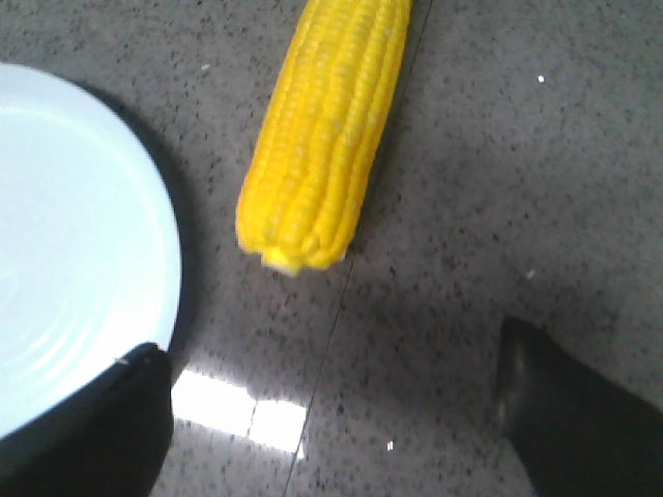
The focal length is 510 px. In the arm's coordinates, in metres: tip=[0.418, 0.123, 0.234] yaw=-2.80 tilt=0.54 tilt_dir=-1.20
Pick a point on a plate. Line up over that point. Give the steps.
Plate: at (90, 268)
Going straight down, the gripper lands at: (344, 354)
Offset right in the picture: about -0.112 m
Offset up in the picture: about 0.040 m
Picture right, in the arm's axes = (cos(yaw), sin(yaw)) = (cos(-2.80), sin(-2.80)) = (-0.942, -0.335)
Picture up, in the arm's axes = (-sin(yaw), cos(yaw)) = (0.335, -0.942)
Move = offset right * picture right + offset up * picture up = -0.112 * (-0.942, -0.335) + 0.040 * (0.335, -0.942) = (0.119, 0.000) m
New position = tip + move = (0.418, 0.123) + (0.119, 0.000) = (0.537, 0.123) m
Distance to move = sqrt(0.119^2 + 0.000^2) = 0.119 m
Lined up before the move (within 0.02 m)? 0.119 >= 0.02, so no
